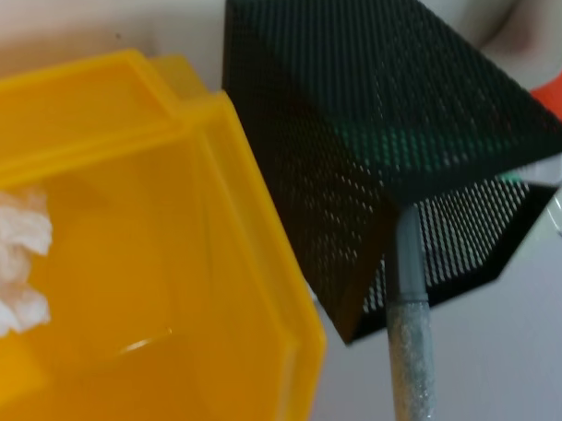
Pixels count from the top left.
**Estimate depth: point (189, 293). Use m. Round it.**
0.26 m

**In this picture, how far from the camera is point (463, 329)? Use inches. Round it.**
16 in

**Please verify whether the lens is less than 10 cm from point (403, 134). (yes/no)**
no

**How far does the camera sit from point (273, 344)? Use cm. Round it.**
15 cm

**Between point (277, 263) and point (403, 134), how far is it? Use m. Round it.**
0.05 m

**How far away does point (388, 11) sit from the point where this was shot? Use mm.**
206 mm

